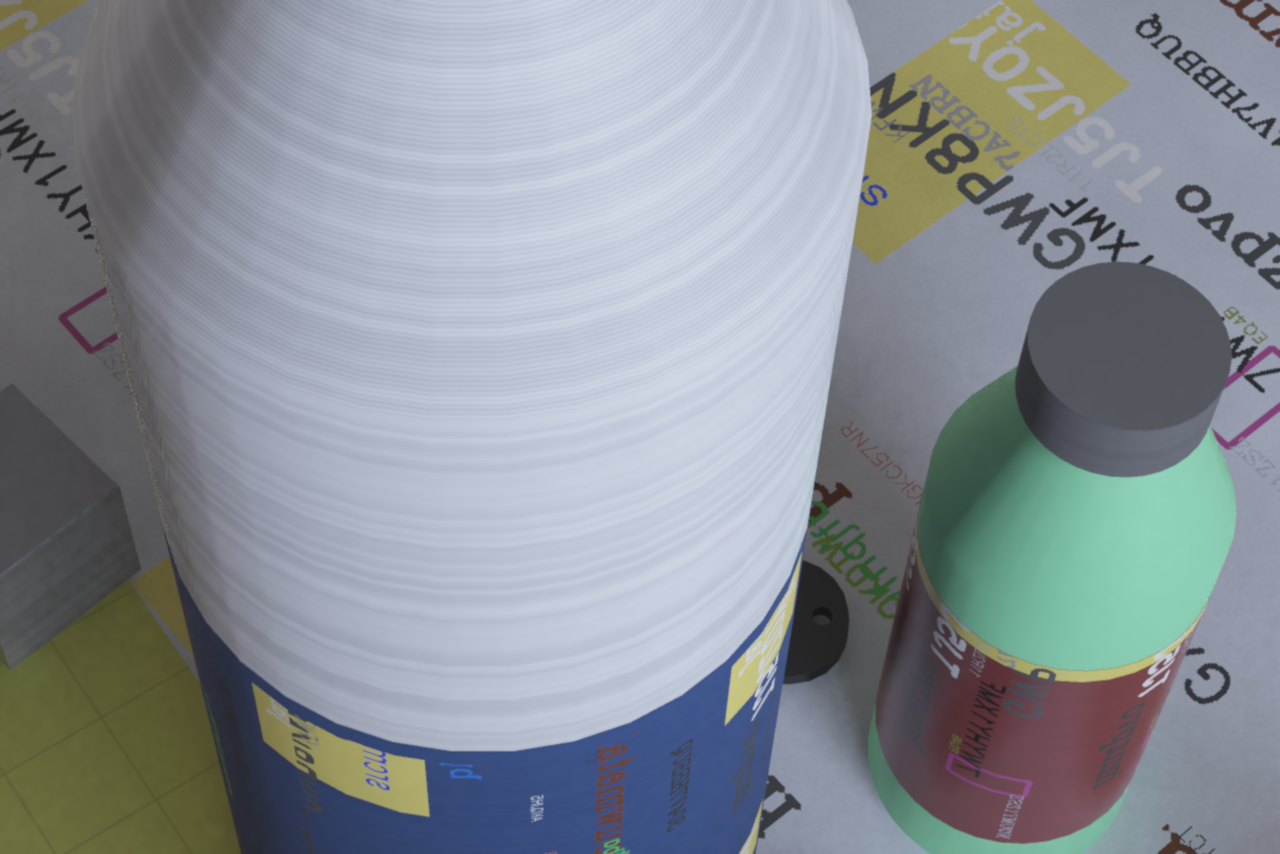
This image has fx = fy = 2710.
> What is the depth value of the spot at pixel (656, 129), in centimetres?
26.6 cm
> Which is farther away in this picture, the bottle located at (1057, 571) or the spot at pixel (369, 127)?
the bottle located at (1057, 571)
> Work out how far the spot at pixel (1036, 672) is from the camera's viewpoint. Measure in centimetres.
43.4 cm
> please estimate depth for the spot at pixel (1097, 589)
Measure in centimetres.
41.6 cm
> Give me the depth of the spot at pixel (275, 607). Measure in centimetres.
32.4 cm
